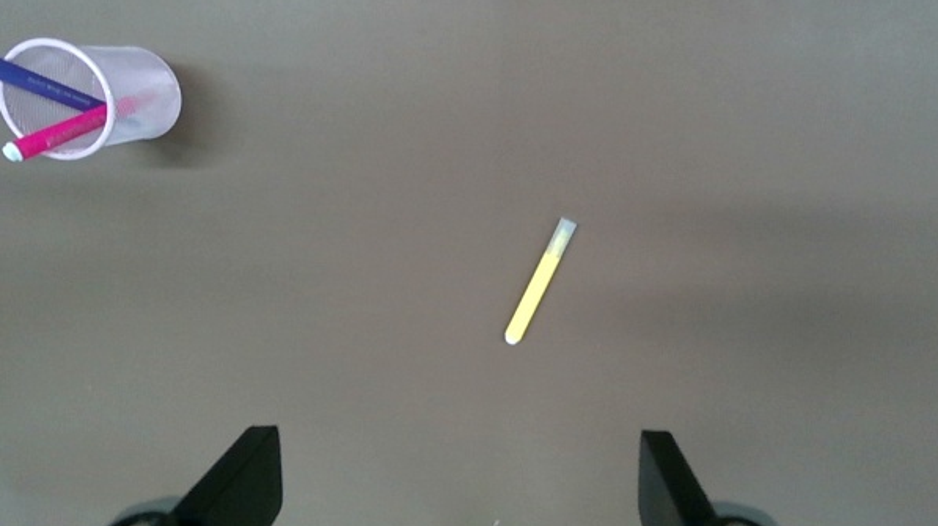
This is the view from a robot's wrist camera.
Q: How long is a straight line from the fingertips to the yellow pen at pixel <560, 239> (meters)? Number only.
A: 0.405
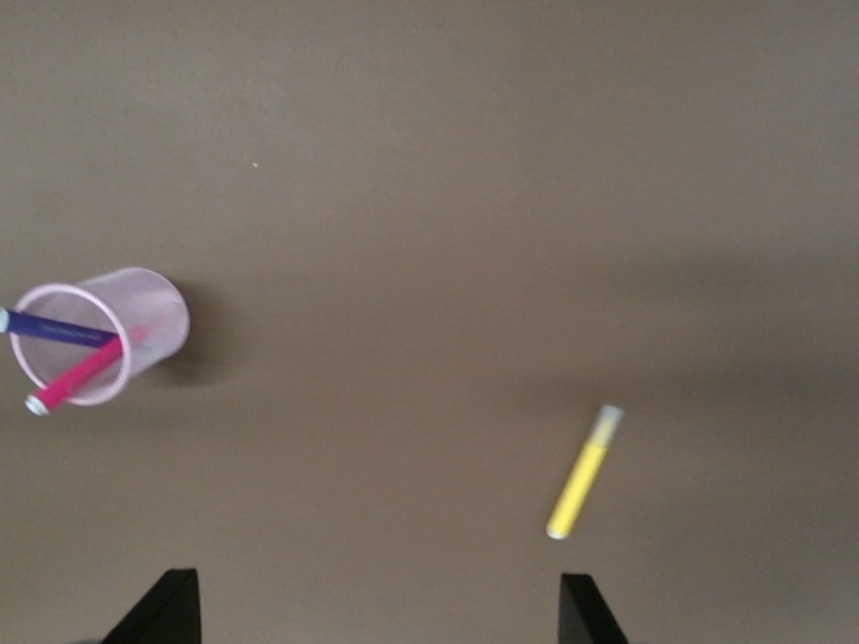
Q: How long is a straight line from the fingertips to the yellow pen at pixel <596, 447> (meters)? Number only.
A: 0.388
